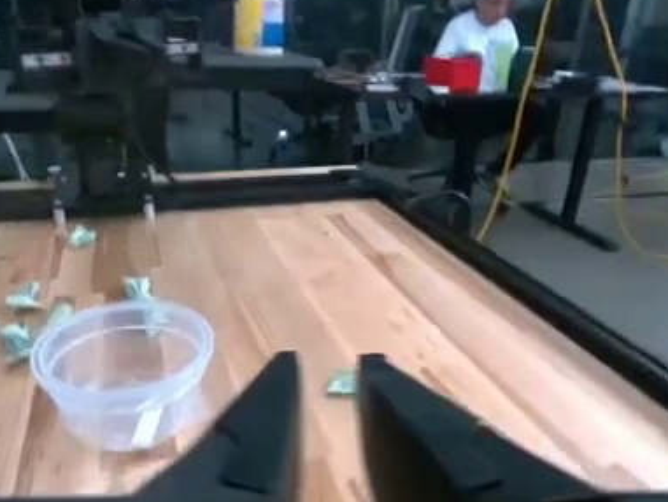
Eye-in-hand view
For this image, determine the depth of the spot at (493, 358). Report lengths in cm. about 44.0 centimeters
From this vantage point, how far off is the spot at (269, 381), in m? about 0.090 meters
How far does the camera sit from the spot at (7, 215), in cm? about 64.7 centimeters
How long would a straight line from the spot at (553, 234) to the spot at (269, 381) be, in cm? about 350.2 centimeters
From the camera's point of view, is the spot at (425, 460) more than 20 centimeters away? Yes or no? no
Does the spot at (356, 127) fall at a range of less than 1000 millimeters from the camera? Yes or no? no
